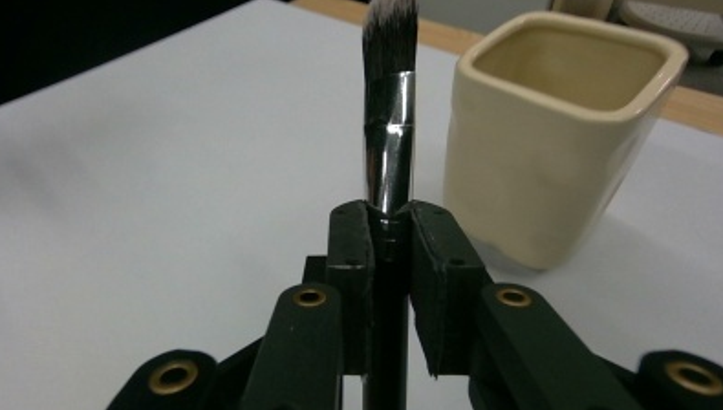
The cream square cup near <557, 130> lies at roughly 15.9 cm from the camera.
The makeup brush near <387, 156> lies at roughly 8.1 cm from the camera.
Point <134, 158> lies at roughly 33.4 cm from the camera.
